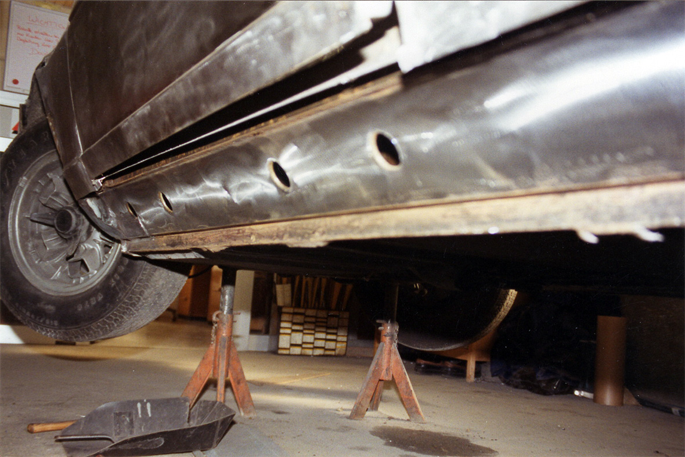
Prompt: The wooden handle — depth in cm? Roughly is fine.
Response: 166

Prompt: Pixel (122, 27) — depth in cm? Roughly is fine.
Response: 111

Prompt: The wheel hub at (56, 235) — depth in cm? Roughly is fine.
Response: 159

